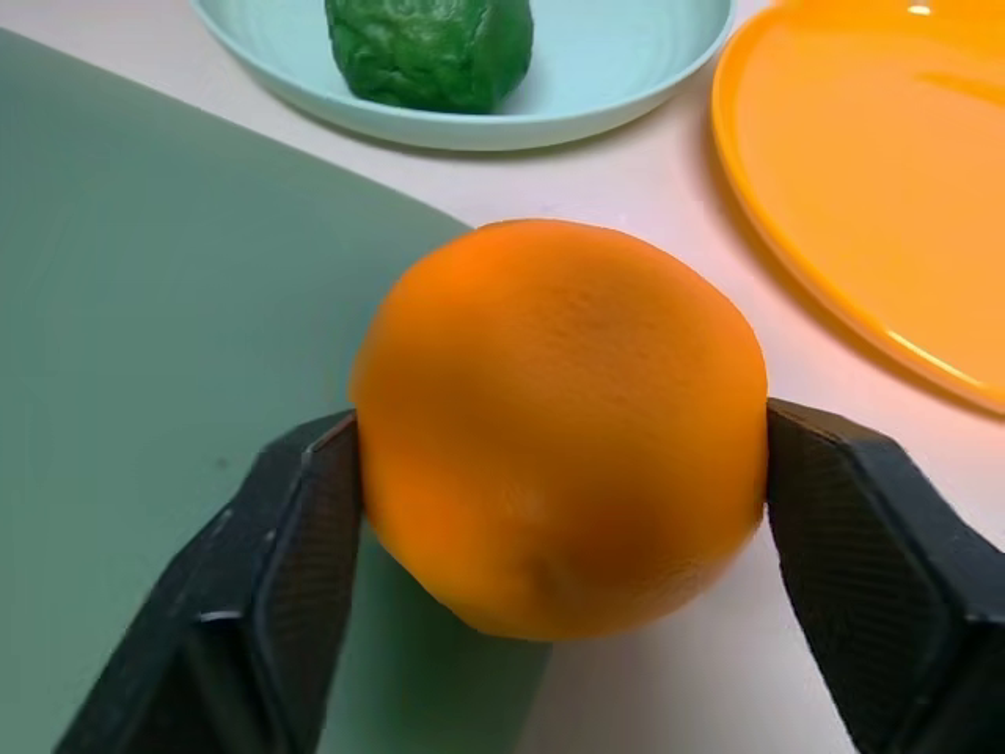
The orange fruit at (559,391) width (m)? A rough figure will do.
approx. 0.06 m

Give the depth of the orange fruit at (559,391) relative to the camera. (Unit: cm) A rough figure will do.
approx. 8 cm

